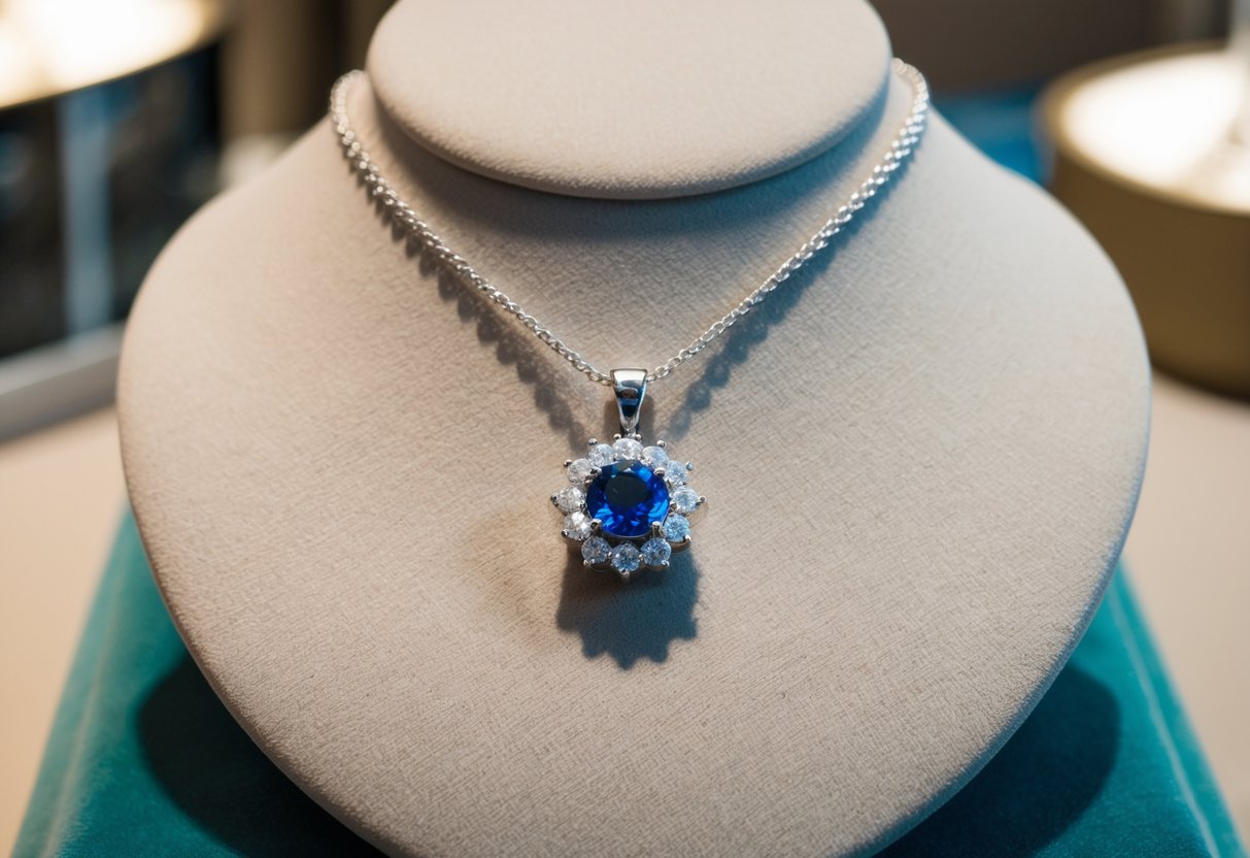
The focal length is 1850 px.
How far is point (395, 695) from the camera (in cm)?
26.9
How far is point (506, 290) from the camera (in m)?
0.288
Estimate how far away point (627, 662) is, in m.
0.273
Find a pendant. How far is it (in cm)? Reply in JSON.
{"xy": [627, 494], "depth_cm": 27.3}
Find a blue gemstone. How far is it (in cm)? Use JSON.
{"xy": [628, 499], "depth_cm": 27.3}
